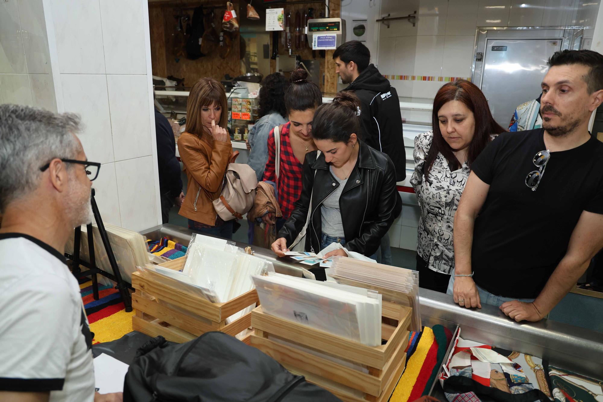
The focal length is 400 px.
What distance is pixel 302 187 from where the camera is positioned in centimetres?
248

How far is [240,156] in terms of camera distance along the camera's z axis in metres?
4.95

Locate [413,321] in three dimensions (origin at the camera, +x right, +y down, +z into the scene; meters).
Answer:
(0.38, 0.41, 1.36)

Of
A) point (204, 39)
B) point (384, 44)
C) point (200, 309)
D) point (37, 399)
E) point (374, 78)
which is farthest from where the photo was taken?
point (204, 39)

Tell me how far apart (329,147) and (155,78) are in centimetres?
508

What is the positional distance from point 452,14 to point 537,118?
3550 millimetres

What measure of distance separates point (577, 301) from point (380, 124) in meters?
2.60

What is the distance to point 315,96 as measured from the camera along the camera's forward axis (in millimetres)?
2486

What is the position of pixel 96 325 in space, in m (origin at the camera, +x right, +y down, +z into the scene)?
(-0.82, 0.50, 1.61)

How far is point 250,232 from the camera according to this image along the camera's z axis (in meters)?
3.24

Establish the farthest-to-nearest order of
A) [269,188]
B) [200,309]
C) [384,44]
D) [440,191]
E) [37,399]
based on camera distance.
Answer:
[384,44]
[269,188]
[440,191]
[200,309]
[37,399]

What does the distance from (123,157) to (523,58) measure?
5.55 metres

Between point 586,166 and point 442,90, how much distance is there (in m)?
0.83

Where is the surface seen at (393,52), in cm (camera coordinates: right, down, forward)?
(143, -231, 625)

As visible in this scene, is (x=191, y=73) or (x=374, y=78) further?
(x=191, y=73)

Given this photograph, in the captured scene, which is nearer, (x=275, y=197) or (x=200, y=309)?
(x=200, y=309)

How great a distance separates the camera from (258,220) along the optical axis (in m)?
2.83

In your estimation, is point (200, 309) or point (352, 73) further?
point (352, 73)

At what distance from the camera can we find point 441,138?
6.97 ft

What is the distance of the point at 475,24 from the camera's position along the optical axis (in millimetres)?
5621

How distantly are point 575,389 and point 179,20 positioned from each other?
9013 millimetres

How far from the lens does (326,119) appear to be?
6.67 feet

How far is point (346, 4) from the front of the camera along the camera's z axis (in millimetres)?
6344
